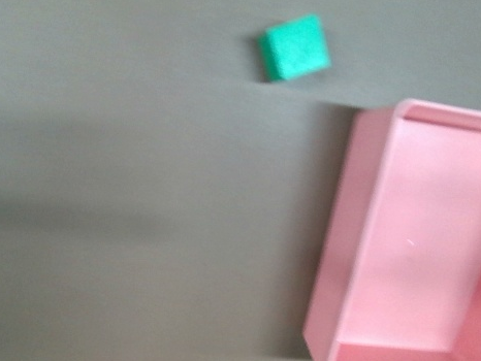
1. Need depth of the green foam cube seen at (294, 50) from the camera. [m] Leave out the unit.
0.38
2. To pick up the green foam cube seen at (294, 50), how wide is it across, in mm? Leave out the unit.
63
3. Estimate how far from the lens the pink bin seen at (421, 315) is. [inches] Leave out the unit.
21
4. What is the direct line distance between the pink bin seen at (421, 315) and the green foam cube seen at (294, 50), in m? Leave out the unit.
0.39
